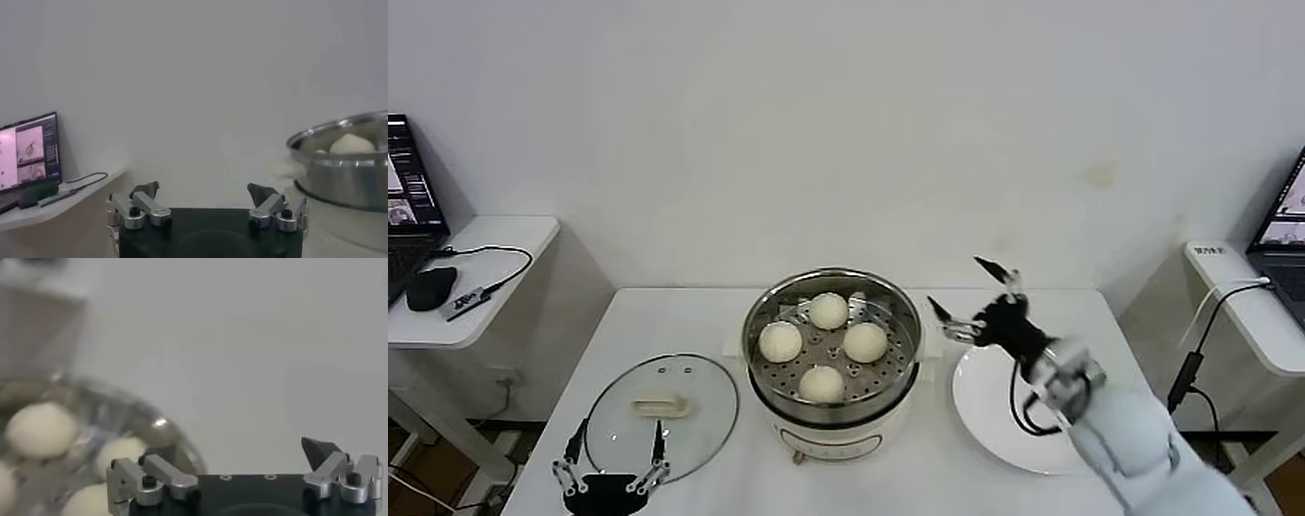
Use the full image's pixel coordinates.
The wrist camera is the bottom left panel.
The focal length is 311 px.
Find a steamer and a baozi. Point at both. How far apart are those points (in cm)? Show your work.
Steamer: pixel (141, 417), depth ≈ 44.4 cm
Baozi: pixel (41, 429), depth ≈ 36.9 cm
Difference across the image ≈ 10.1 cm
Depth difference = 44.4 - 36.9 = 7.5 cm
Distance = √(difference across the image² + depth difference²) = √(10.1² + 7.5²) = 12.6 cm
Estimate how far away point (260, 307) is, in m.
0.608
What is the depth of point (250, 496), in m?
0.154
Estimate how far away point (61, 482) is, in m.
0.351
